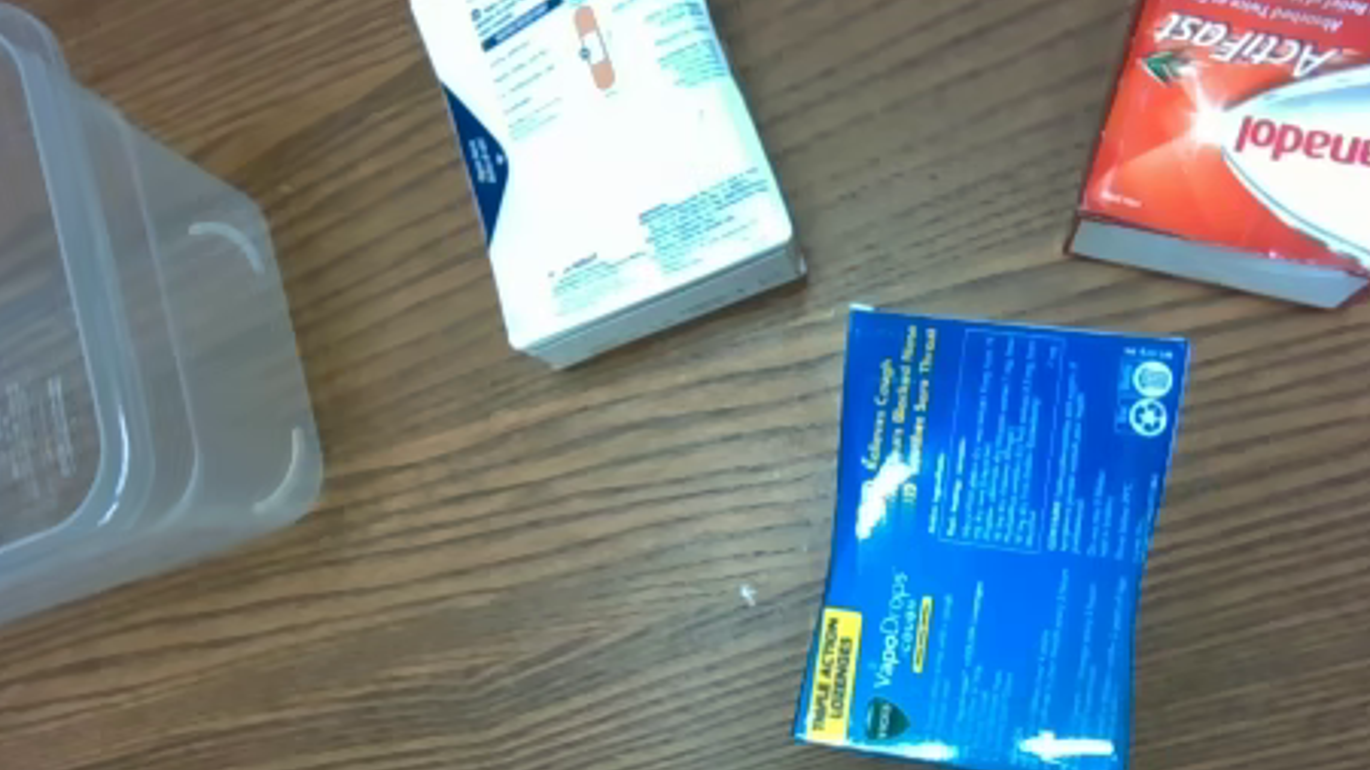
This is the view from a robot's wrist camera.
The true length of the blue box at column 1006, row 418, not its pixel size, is 107 millimetres.
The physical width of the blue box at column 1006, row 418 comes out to 72 millimetres.
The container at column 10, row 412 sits 342 millimetres from the camera.
